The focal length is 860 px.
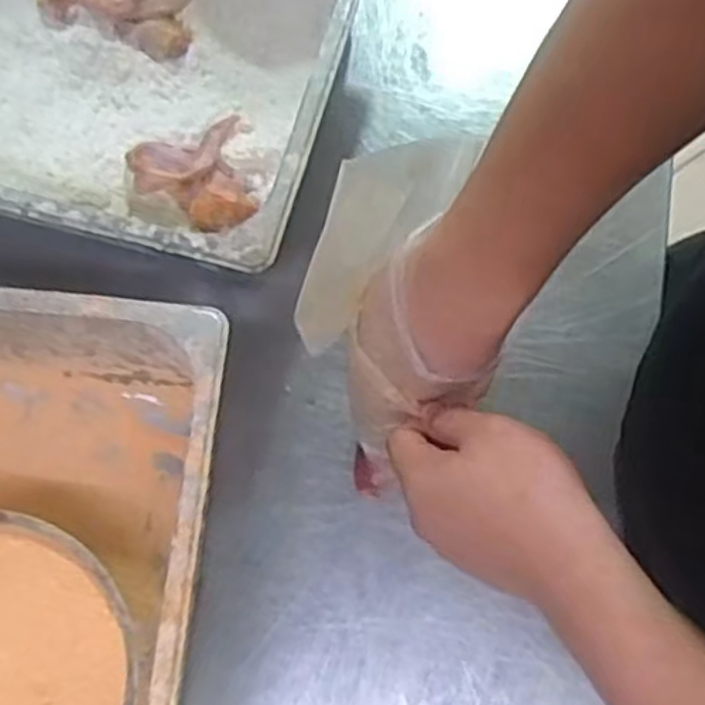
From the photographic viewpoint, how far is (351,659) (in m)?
0.639

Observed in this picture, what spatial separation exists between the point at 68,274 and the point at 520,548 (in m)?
0.443

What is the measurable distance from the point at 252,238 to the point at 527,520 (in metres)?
0.257

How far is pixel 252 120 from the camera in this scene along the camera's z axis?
2.329 ft

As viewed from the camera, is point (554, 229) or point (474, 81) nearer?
point (554, 229)

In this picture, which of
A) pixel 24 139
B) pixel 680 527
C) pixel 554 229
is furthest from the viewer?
pixel 24 139

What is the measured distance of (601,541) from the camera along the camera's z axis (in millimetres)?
396

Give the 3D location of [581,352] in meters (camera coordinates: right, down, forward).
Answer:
(0.181, 0.000, 0.672)

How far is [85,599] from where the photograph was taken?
0.589 metres

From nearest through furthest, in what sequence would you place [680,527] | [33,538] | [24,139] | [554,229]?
[554,229]
[680,527]
[33,538]
[24,139]

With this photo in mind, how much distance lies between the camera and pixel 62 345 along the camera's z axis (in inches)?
23.94

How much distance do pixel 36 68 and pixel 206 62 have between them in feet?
0.455

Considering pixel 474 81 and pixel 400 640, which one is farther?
pixel 474 81

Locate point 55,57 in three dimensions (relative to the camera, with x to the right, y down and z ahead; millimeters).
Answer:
(-242, -242, 705)

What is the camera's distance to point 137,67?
2.312 feet

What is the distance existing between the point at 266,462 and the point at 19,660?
0.214m

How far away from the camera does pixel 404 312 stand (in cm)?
45.7

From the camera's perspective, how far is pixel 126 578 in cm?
65.9

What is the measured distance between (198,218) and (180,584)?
28.6cm

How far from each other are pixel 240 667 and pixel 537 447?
1.090ft

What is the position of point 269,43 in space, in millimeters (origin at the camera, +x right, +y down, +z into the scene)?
(-71, -263, 726)

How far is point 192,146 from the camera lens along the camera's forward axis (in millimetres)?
696

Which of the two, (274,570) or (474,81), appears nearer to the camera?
(274,570)
